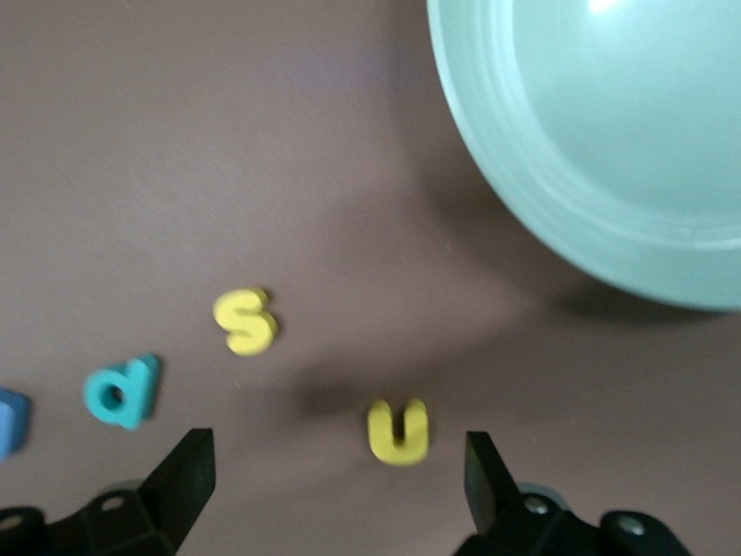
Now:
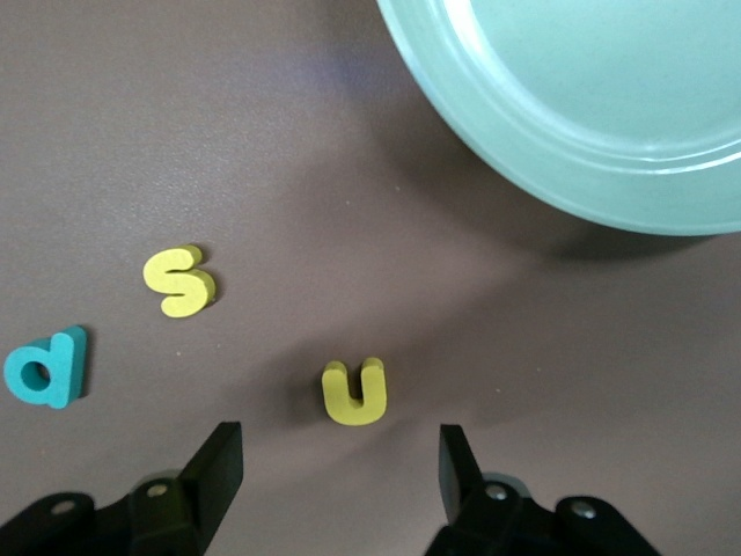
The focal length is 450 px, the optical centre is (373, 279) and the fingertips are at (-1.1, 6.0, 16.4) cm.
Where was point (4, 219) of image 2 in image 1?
[96, 255]
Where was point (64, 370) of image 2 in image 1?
[136, 394]
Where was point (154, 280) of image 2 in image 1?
[223, 318]
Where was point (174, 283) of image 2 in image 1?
[240, 321]
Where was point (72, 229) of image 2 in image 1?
[154, 268]
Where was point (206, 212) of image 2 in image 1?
[272, 256]
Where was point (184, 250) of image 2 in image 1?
[252, 293]
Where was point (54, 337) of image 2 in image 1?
[130, 363]
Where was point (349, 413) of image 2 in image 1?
[393, 452]
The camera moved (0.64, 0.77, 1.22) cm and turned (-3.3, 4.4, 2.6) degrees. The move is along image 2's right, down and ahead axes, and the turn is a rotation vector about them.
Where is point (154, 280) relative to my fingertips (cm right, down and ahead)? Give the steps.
In image 1: (223, 318)
Lens distortion: small
Corrected for the turn = (223, 318) rotated by (3.3, -4.4, -2.6) degrees = (186, 300)
Disparity in x = 186 - 154 = 32 px
Pixels from centre = 186 - 373 = -187 px
Depth = (focal length * move right - pixels from centre * move ahead) / disparity = (450 * 0.64 - (-187) * 1.22) / 32 = (288 - (-228.14)) / 32 = 516.14 / 32 = 16.1 cm
Right of the camera = (x - centre x) * depth / focal length = (154 - 373) * 16.1 / 450 = -7.8 cm
Down from the camera = (y - centre y) * depth / focal length = (280 - 279) * 16.1 / 450 = 0.0 cm
Offset = (right, down, depth) - fingertips = (-7.8, 0.0, 16.1) - (-1.1, 6.0, 16.4) = (-6.7, -6.0, -0.3) cm
Would the fingertips close on that exact spot? no
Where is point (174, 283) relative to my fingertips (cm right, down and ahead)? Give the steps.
In image 1: (240, 321)
Lens distortion: small
Corrected for the turn = (240, 321) rotated by (3.3, -4.4, -2.6) degrees = (204, 303)
Disparity in x = 204 - 174 = 30 px
Pixels from centre = 204 - 373 = -169 px
Depth = (focal length * move right - pixels from centre * move ahead) / disparity = (450 * 0.64 - (-169) * 1.22) / 30 = (288 - (-206.18)) / 30 = 494.18 / 30 = 16.5 cm
Right of the camera = (x - centre x) * depth / focal length = (174 - 373) * 16.5 / 450 = -7.3 cm
Down from the camera = (y - centre y) * depth / focal length = (283 - 279) * 16.5 / 450 = 0.1 cm
Offset = (right, down, depth) - fingertips = (-7.3, 0.1, 16.5) - (-1.1, 6.0, 16.4) = (-6.2, -5.9, 0.1) cm
Would the fingertips close on that exact spot? no
